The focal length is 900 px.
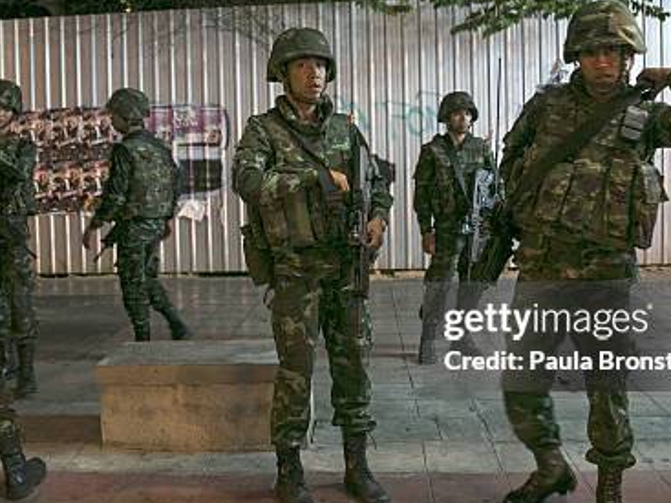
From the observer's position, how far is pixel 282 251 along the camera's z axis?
12.9 ft

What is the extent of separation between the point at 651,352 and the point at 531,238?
1.75 metres

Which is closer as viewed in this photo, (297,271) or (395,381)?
(297,271)

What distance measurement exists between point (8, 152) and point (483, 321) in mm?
3357

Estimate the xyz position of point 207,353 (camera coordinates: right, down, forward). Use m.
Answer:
(-0.70, 0.56, 4.94)

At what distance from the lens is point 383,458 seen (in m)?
4.68

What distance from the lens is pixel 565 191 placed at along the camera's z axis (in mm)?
3656

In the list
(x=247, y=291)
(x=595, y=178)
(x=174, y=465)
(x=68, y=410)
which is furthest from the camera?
(x=247, y=291)

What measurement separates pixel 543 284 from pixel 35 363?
455cm

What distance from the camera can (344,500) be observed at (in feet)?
13.5

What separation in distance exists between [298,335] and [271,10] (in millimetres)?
7487

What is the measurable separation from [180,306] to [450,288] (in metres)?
3.35

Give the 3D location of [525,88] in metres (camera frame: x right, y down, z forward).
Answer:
(2.25, -1.93, 10.63)

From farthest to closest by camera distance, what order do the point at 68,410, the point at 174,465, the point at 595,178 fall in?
the point at 68,410 → the point at 174,465 → the point at 595,178

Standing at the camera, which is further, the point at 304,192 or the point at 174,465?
the point at 174,465

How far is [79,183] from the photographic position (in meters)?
11.0

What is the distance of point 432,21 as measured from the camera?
34.7 ft

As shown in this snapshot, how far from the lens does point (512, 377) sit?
3.99 metres

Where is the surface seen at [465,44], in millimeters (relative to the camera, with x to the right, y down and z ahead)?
(1533, -2441, 10561)

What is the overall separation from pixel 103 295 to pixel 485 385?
215 inches

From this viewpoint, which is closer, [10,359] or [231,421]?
[231,421]

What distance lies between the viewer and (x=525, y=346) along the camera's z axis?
3923mm

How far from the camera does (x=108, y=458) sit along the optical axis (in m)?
4.74
